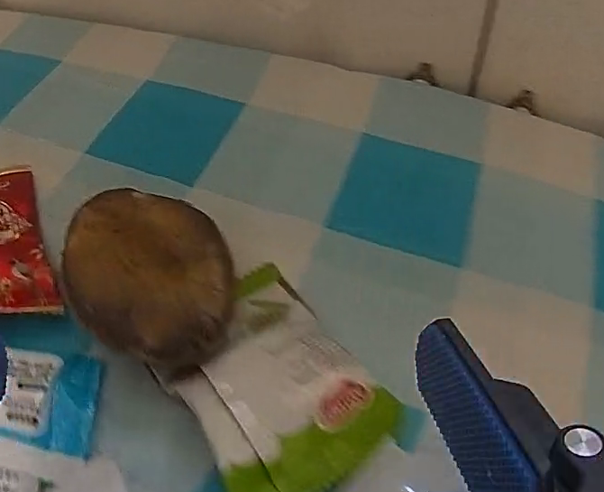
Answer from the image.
- Say whether the point at 444,403 is located less than 20 cm from the camera that shot this. Answer yes or no.
- Yes
- please estimate depth for the green-and-white wrapper at 293,421
(in centimeters)
- About 14.6 cm
- Depth check: which is nearer the camera, the point at 58,14 or the point at 594,486?
- The point at 594,486
